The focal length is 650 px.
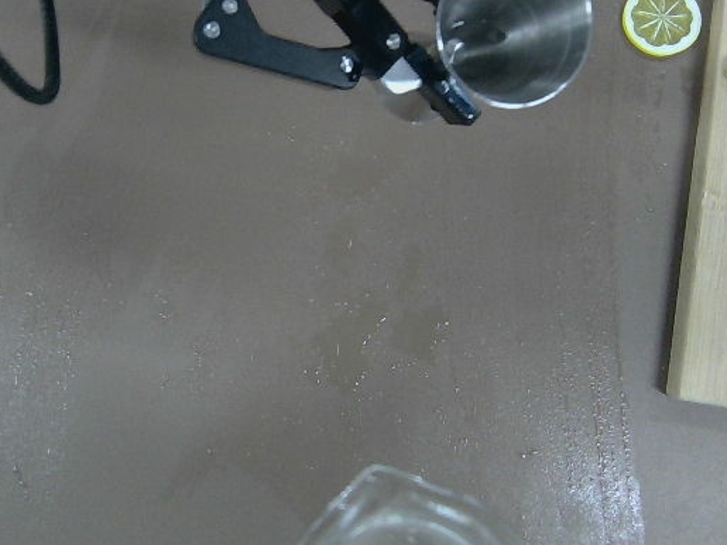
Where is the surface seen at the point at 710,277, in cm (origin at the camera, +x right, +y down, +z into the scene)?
(24.7, 0.3, 47.4)

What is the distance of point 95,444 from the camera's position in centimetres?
46.1

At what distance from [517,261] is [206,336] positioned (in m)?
0.233

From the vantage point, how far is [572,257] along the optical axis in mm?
486

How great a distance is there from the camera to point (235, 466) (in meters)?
0.465

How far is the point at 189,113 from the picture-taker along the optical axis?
478 mm

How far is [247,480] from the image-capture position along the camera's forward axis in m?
0.465

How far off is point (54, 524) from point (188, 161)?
27.4cm

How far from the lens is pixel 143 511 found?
0.460 metres

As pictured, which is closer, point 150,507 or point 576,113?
point 150,507

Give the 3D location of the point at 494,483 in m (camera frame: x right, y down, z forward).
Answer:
(0.093, 0.150, 0.474)

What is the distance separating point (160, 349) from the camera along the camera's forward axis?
0.467 meters

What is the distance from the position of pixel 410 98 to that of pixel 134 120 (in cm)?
29.6

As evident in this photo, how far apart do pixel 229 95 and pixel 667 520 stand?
44.3 cm

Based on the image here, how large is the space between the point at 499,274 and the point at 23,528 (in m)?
0.383

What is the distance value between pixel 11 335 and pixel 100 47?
22.1 cm

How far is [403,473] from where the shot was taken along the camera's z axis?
1.545 ft

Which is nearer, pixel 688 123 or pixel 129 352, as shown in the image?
pixel 129 352

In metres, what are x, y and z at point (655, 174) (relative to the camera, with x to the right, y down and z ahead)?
(0.218, -0.073, 0.493)

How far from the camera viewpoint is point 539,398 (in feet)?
1.572
